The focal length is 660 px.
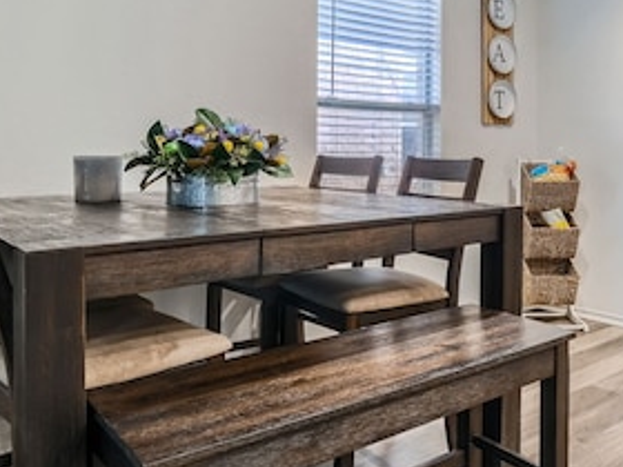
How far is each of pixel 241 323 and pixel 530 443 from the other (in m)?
1.29

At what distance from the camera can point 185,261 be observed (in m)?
1.45

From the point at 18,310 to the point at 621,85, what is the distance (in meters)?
3.30

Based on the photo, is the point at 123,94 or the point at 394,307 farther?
the point at 123,94

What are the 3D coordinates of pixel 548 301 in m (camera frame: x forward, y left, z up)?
(3.60, -1.32, -0.37)

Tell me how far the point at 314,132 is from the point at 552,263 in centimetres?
163

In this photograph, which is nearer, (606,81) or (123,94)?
(123,94)

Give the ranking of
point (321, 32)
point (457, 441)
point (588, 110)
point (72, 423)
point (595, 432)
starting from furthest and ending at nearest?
point (588, 110) → point (321, 32) → point (595, 432) → point (457, 441) → point (72, 423)

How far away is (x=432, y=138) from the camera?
3525 mm

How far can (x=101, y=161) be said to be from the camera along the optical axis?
2.13 metres

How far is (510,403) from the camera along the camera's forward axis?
1.92 m

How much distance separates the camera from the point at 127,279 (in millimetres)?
1398

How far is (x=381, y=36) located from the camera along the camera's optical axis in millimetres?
3277

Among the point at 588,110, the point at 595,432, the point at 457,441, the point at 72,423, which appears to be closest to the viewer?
the point at 72,423

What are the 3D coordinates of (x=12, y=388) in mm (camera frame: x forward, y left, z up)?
(1344, 531, -269)

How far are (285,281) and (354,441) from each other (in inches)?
38.6

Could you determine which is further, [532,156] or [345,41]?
[532,156]

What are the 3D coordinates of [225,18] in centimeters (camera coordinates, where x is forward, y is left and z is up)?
(275, 35, 91)

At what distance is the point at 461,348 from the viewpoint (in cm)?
158

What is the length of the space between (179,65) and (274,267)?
4.62ft

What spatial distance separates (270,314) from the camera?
2322mm

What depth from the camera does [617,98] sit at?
3515mm

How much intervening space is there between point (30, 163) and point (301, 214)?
113 centimetres
